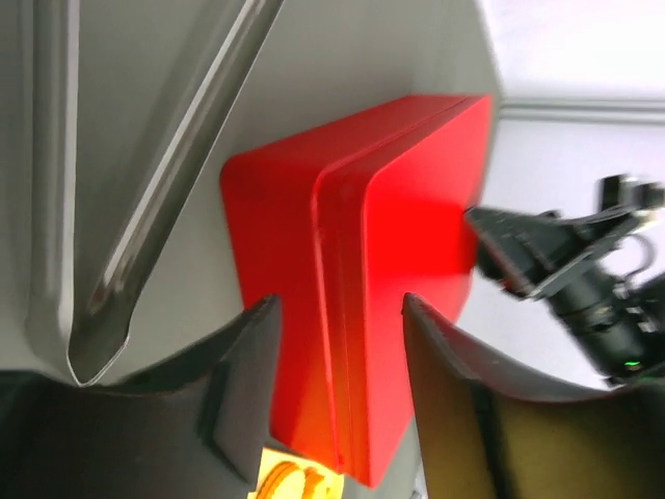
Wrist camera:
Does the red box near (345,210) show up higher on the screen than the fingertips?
yes
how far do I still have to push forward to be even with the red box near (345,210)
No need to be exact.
3 cm
